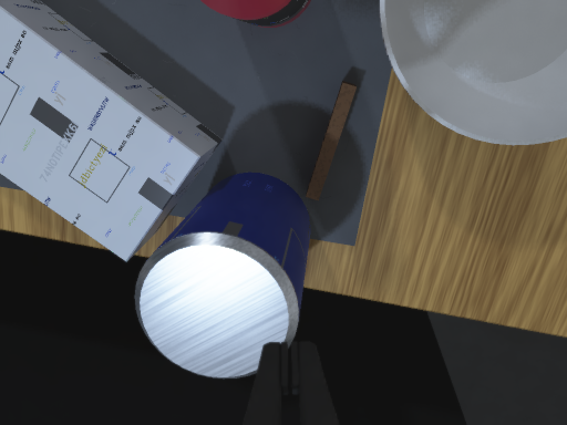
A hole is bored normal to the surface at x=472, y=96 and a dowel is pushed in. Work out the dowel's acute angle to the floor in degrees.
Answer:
51 deg
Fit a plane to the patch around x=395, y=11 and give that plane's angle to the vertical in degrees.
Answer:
38 deg
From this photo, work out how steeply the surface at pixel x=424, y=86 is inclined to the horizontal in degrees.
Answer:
54 deg
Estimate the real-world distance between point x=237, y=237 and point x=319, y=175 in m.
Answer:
0.093 meters
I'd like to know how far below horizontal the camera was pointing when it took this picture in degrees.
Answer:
70 deg
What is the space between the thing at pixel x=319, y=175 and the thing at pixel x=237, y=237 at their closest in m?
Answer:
0.006 meters
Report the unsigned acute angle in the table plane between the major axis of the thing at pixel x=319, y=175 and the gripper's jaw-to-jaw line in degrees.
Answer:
73 deg
